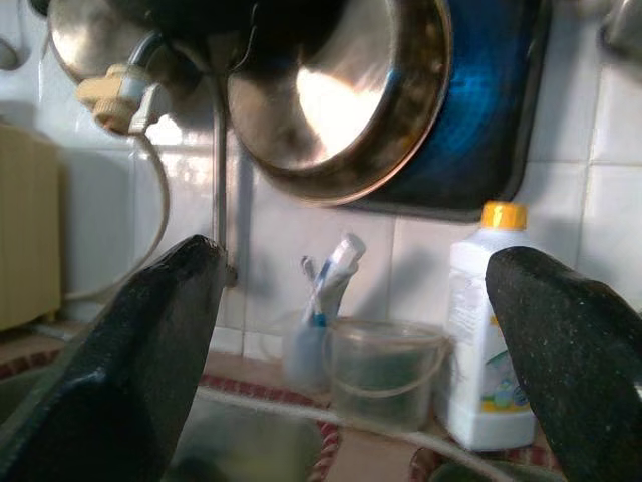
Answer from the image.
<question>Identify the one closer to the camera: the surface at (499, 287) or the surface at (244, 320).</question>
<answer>The surface at (499, 287) is nearer.</answer>
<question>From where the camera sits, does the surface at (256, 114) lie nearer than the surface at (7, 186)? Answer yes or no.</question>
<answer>yes</answer>
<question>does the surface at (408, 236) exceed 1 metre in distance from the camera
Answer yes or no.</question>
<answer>no</answer>
